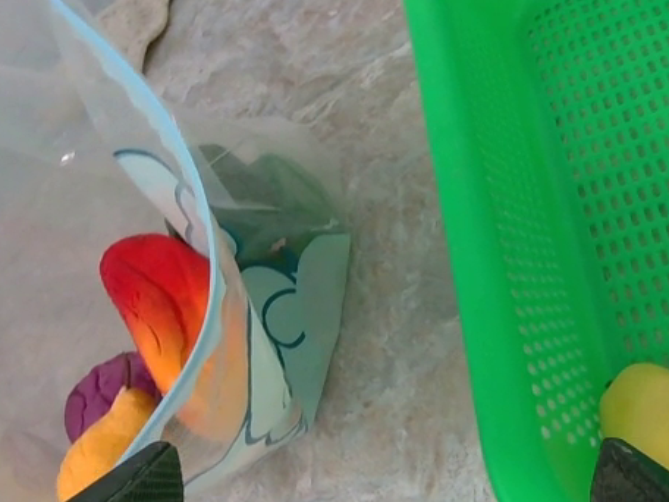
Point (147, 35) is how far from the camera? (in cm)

about 56.2 cm

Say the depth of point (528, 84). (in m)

about 0.331 m

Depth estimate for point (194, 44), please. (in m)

about 0.537 m

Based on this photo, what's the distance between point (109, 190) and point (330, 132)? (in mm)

about 225 mm

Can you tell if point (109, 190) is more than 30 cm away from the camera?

yes

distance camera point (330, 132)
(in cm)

about 40.5 cm

